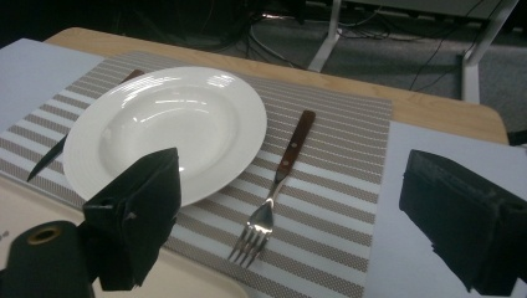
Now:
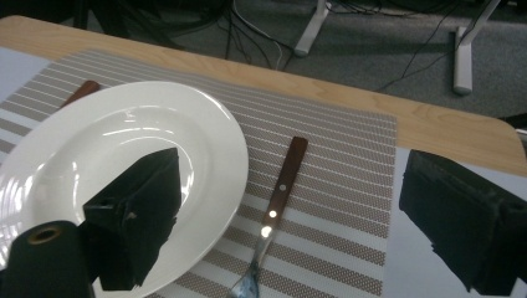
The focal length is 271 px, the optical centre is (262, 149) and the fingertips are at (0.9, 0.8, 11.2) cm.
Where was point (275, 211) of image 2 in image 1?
[287, 161]
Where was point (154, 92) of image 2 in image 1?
[193, 74]
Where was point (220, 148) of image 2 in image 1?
[244, 113]
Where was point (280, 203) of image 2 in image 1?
[291, 156]
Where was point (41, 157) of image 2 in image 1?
[102, 121]
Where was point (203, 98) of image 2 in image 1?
[232, 80]
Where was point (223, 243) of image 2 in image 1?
[241, 184]
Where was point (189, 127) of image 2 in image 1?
[220, 100]
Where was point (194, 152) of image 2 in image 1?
[223, 117]
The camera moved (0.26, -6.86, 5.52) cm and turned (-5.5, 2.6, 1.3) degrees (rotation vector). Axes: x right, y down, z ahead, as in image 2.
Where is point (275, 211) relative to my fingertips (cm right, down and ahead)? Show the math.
In image 1: (287, 161)
Lens distortion: small
With the camera's turn undone = (287, 161) rotated by (5.5, -2.6, -1.3) degrees = (275, 135)
Disparity in y = 135 - 211 = -76 px
Pixels from centre = 135 - 149 = -14 px
Depth = (focal length × move down - pixels from centre × move ahead) / disparity = (271 × (-6.86) - (-14) × 5.52) / (-76) = (-1859.06 - (-77.28)) / (-76) = -1781.78 / (-76) = 23.4 cm
Right of the camera = (x - centre x) × depth / focal length = (275 - 262) × 23.4 / 271 = 1.1 cm
Down from the camera = (y - centre y) × depth / focal length = (211 - 149) × 23.4 / 271 = 5.4 cm
Offset = (right, down, depth) - fingertips = (1.1, 5.4, 23.4) - (0.9, 0.8, 11.2) = (0.2, 4.6, 12.2) cm
Between the fingers? no
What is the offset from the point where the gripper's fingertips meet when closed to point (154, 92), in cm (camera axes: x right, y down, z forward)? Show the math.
In image 1: (193, 74)
Lens distortion: small
With the camera's turn undone = (193, 74) rotated by (5.5, -2.6, -1.3) degrees = (175, 46)
Disparity in y = 46 - 92 = -46 px
Pixels from centre = 46 - 149 = -103 px
Depth = (focal length × move down - pixels from centre × move ahead) / disparity = (271 × (-6.86) - (-103) × 5.52) / (-46) = (-1859.06 - (-568.56)) / (-46) = -1290.5 / (-46) = 28.1 cm
Right of the camera = (x - centre x) × depth / focal length = (154 - 262) × 28.1 / 271 = -11.2 cm
Down from the camera = (y - centre y) × depth / focal length = (92 - 149) × 28.1 / 271 = -5.9 cm
Offset = (right, down, depth) - fingertips = (-11.2, -5.9, 28.1) - (0.9, 0.8, 11.2) = (-12.1, -6.7, 16.9) cm
Between the fingers? no
